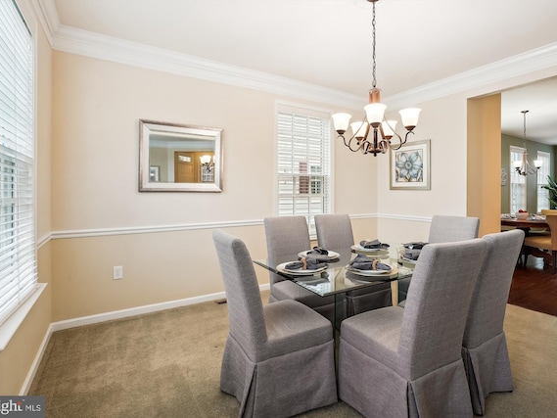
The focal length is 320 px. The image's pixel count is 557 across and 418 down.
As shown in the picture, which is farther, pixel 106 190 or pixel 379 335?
pixel 106 190

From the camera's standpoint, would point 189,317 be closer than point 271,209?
Yes

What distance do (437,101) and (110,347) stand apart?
171 inches

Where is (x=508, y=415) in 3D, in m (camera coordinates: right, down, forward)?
(1.22, 1.10, 1.65)

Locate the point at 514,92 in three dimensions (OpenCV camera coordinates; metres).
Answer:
(3.30, -1.63, 4.33)

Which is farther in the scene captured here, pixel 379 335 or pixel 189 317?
pixel 189 317

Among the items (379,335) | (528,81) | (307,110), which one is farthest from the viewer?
(307,110)

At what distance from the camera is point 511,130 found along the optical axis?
679 cm

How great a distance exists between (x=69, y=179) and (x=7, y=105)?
1.23 m

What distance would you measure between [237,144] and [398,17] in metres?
1.99

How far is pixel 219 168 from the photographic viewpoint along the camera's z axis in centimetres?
351

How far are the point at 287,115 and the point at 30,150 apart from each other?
2.66m

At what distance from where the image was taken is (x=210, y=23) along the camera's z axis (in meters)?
2.64

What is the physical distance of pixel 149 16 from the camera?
2.56 m

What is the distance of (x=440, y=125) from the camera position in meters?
3.92

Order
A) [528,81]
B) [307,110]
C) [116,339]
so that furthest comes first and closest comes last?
[307,110] > [528,81] > [116,339]

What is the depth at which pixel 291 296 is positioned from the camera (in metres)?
2.36

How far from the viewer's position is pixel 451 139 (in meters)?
3.80

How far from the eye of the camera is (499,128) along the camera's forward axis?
158 inches

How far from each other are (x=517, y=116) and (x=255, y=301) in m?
6.32

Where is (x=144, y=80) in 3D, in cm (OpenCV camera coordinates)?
(-129, -124, 314)

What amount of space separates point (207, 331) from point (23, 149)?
6.12 ft

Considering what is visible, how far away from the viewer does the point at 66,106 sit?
2820 mm
